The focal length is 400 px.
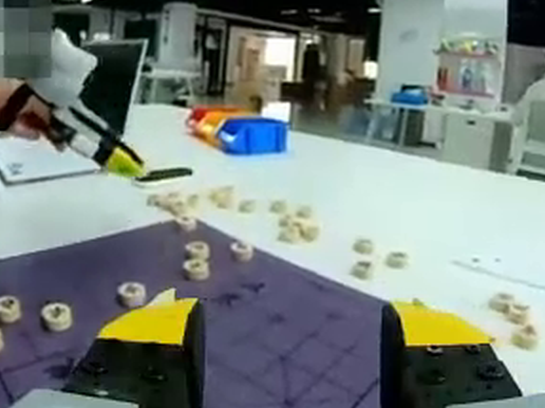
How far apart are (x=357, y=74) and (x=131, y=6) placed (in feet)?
10.932

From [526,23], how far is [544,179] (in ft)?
11.828

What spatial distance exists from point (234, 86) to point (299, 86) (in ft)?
2.847

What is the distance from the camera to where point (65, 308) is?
31.6 centimetres

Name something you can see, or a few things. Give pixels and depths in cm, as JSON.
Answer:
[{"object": "purple board", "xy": [302, 374], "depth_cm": 29.5}]

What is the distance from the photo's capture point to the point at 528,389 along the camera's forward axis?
0.252m

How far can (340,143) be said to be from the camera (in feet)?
4.006

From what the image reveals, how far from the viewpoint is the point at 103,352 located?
86 mm

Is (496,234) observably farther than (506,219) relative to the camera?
No

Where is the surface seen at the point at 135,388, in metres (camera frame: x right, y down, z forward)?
(-0.028, 0.040, 0.074)

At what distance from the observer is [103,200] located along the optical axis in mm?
605

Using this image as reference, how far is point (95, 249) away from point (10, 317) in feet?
0.557

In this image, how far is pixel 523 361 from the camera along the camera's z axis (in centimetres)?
28.8

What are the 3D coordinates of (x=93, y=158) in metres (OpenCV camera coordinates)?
(-0.210, -0.046, 0.436)

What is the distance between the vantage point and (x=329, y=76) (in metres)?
5.237

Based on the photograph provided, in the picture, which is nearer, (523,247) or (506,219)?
(523,247)

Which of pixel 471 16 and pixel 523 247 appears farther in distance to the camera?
pixel 471 16

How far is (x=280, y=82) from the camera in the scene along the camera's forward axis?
203.60 inches
